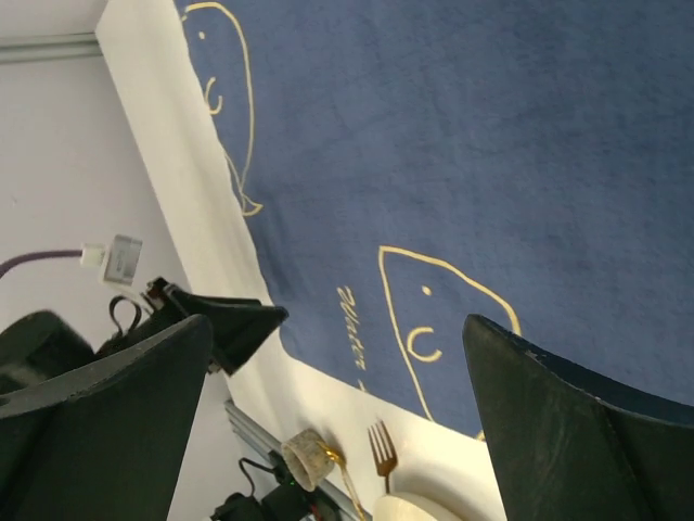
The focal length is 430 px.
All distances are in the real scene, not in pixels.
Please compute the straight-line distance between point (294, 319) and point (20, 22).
About 0.576 metres
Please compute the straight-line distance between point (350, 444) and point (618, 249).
About 0.393 metres
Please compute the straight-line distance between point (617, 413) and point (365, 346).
About 0.317 metres
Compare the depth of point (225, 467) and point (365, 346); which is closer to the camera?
Point (365, 346)
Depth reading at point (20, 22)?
About 0.589 metres
